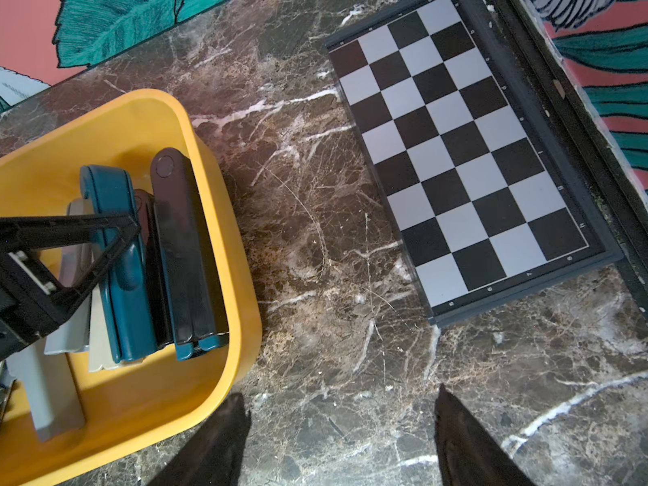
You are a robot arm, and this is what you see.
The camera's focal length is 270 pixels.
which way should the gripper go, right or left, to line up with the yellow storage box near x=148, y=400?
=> left
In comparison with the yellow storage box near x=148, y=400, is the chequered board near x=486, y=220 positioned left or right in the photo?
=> right
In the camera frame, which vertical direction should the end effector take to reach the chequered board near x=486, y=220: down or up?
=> up
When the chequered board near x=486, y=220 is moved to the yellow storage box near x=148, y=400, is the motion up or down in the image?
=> down
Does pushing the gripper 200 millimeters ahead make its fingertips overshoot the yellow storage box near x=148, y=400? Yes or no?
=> Yes.
